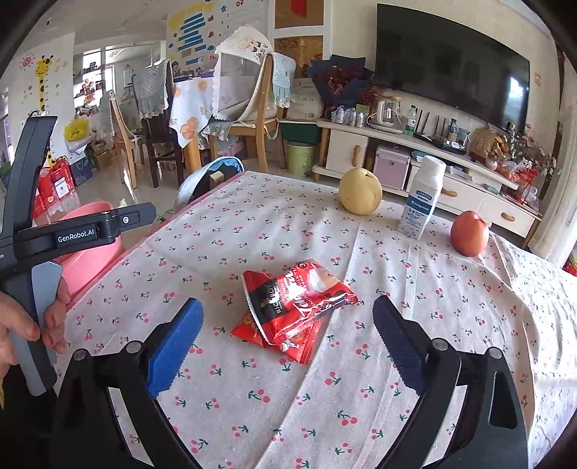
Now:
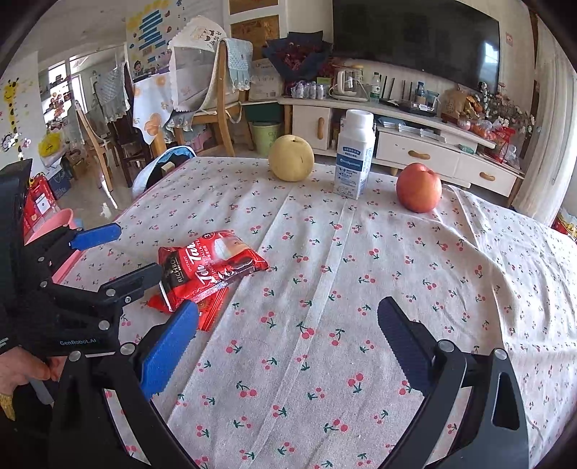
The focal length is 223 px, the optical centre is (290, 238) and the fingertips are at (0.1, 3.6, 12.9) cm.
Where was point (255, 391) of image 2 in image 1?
[356, 418]
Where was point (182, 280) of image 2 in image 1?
[281, 311]
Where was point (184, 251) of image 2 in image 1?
[282, 280]
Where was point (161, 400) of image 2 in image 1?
[251, 436]
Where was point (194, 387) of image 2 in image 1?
[293, 421]
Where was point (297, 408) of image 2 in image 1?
[391, 429]
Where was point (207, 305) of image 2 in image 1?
[303, 337]
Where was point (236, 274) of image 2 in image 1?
[331, 307]
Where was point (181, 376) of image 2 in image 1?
[276, 410]
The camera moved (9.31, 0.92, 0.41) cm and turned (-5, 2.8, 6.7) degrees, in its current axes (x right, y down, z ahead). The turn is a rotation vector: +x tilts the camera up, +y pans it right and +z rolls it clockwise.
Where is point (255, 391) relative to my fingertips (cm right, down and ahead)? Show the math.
Same point in image 1: (356, 418)
Lens distortion: too large to triangulate
Estimated depth ≈ 14.7 cm
Right of the camera ≈ -2.8 cm
Down from the camera ≈ 12.3 cm
From the fingertips = (right, down, depth) - fingertips = (-2.8, 12.3, 14.7) - (0.1, 3.6, 12.9) = (-2.9, 8.7, 1.8) cm
Is that point where the fingertips would close? no
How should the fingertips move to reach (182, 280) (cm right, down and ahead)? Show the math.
Same point in image 1: (281, 311)
Lens distortion: too large to triangulate
Estimated depth ≈ 19.6 cm
Right of the camera ≈ -10.4 cm
Down from the camera ≈ 4.0 cm
From the fingertips = (right, down, depth) - fingertips = (-10.4, 4.0, 19.6) - (0.1, 3.6, 12.9) = (-10.5, 0.4, 6.7) cm
Is that point where the fingertips would close? no
